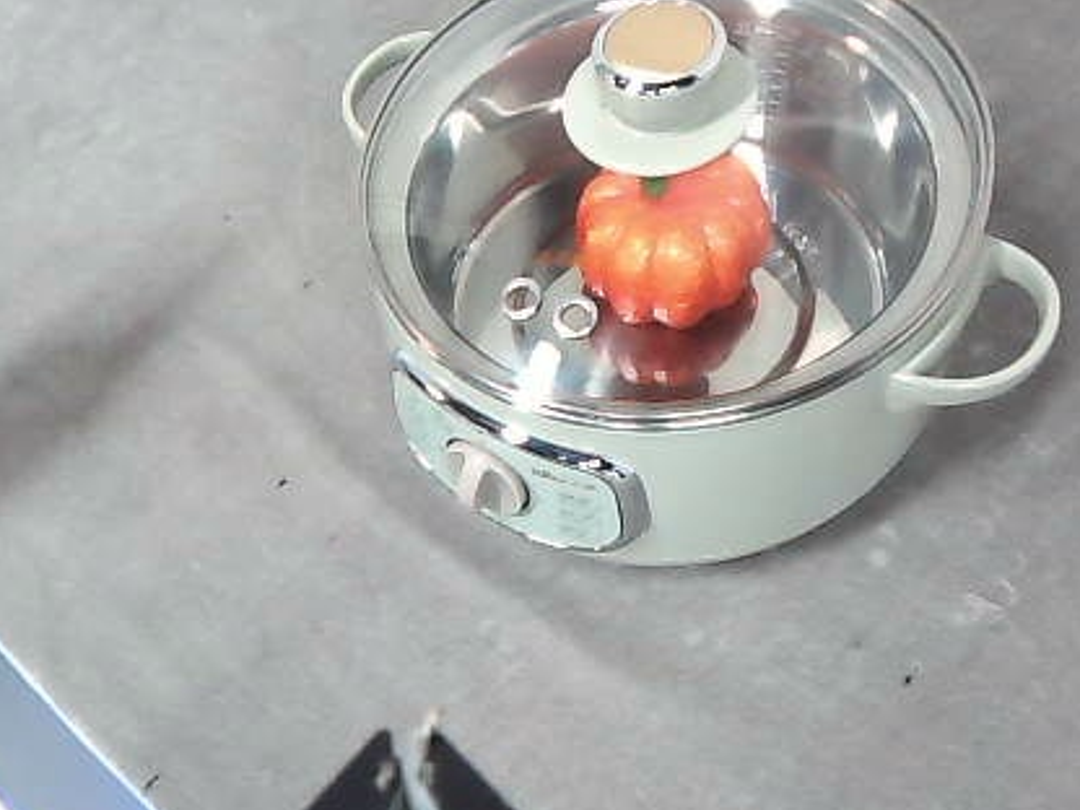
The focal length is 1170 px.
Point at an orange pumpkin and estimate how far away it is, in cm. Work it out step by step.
Position in the image: (673, 245)
Edges: (577, 260), (770, 232)
Span in the image = √((770 - 577)² + (260 - 232)²) = 195 px
Physical span ≈ 7.8 cm
Depth = focal length × physical span / span in the image = 1170 × 7.8 / 195 = 46.8 cm
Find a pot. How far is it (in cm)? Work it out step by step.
Position in the image: (637, 445)
Edges: (392, 359), (989, 127)
Span in the image = √((989 - 392)² + (359 - 127)²) = 640 px
Physical span ≈ 23.5 cm
Depth = focal length × physical span / span in the image = 1170 × 23.5 / 640 = 43.0 cm
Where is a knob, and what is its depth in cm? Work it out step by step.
Position in the image: (486, 484)
Edges: (450, 464), (525, 502)
Span in the image = √((525 - 450)² + (502 - 464)²) = 84 px
Physical span ≈ 3.3 cm
Depth = focal length × physical span / span in the image = 1170 × 3.3 / 84 = 46.0 cm
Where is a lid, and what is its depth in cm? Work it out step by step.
Position in the image: (655, 58)
Edges: (364, 183), (987, 183)
Span in the image = 987 - 364 = 623 px
Physical span ≈ 23.4 cm
Depth = focal length × physical span / span in the image = 1170 × 23.4 / 623 = 43.9 cm
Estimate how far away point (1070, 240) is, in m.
0.56
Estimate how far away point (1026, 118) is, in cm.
59.5
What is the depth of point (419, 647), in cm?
53.3
